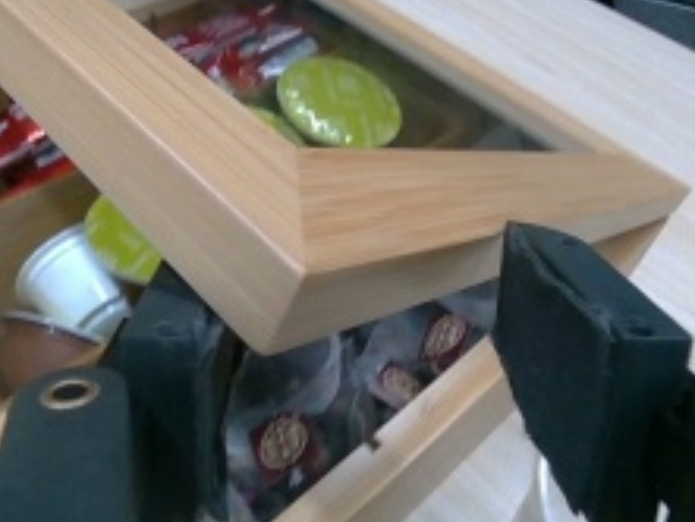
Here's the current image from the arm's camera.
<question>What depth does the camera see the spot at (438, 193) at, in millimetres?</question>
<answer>118 millimetres from the camera.</answer>
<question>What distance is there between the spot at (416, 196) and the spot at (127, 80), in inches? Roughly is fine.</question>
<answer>It's about 2 inches.</answer>
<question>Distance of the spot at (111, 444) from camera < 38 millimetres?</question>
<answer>nope</answer>
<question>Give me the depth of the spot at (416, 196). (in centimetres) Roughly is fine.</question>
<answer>11 centimetres, roughly.</answer>
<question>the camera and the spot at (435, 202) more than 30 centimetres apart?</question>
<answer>nope</answer>
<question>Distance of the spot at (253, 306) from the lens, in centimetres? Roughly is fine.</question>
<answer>It's about 8 centimetres away.</answer>
